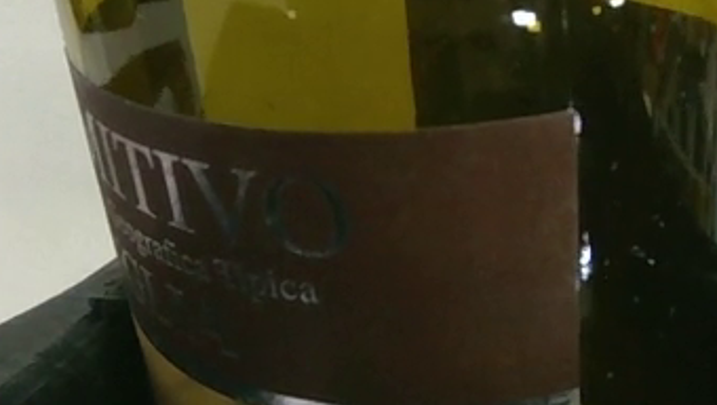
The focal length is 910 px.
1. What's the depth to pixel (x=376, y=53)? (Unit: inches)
That's 2.7 in.
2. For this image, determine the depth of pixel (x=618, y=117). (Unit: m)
Close to 0.072 m.
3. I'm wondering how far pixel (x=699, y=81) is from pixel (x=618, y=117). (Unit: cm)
Estimated: 0.9 cm.
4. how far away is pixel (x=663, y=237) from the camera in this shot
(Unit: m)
Roughly 0.079 m from the viewpoint.
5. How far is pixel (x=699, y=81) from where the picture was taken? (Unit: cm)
Its depth is about 7.5 cm.
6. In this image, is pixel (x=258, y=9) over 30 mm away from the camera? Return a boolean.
true
